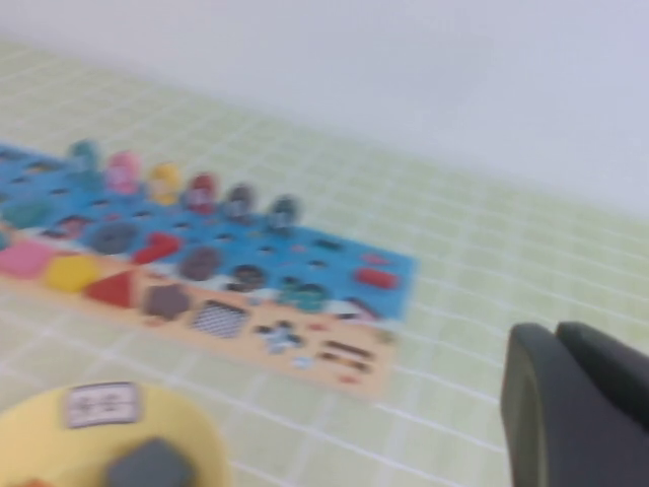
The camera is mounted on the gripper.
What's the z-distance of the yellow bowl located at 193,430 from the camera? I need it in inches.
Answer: The depth is 11.9 inches.
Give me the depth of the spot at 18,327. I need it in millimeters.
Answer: I'd estimate 395 millimeters.
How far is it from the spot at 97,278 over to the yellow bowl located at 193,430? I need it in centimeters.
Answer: Around 18.1 centimeters, point to point.
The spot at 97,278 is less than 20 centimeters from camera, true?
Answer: No.
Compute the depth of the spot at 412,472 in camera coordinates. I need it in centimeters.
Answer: Around 34.7 centimeters.
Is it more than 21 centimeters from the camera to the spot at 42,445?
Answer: Yes.
